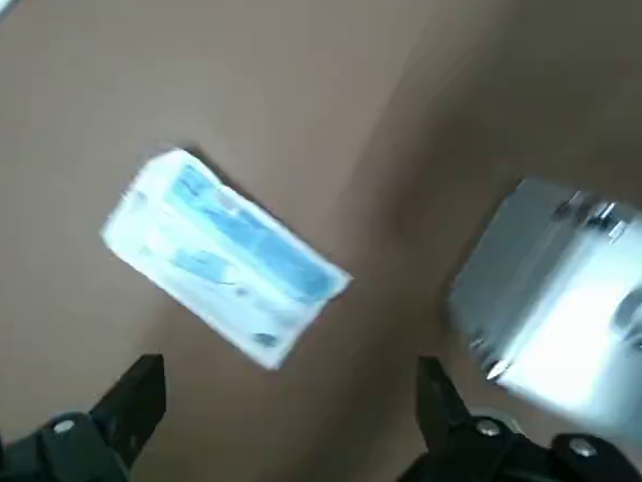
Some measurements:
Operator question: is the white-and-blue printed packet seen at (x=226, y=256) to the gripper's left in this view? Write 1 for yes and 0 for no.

1

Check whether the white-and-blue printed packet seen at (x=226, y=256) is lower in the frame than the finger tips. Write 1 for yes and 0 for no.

0

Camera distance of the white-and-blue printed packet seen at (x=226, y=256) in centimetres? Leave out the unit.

46.4

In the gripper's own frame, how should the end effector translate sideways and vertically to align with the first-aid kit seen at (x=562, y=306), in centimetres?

right by 18.7; down by 3.0

